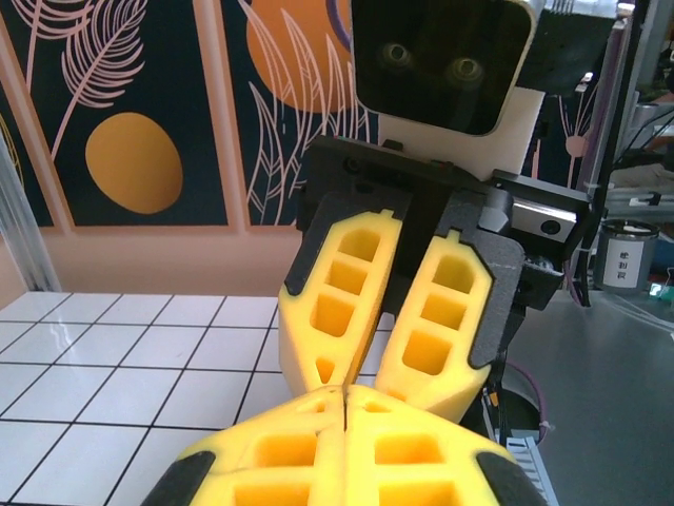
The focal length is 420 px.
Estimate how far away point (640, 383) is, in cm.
52.3
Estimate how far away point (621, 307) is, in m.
0.666
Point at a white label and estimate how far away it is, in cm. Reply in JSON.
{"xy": [623, 253], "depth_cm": 66.9}
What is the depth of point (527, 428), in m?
0.467
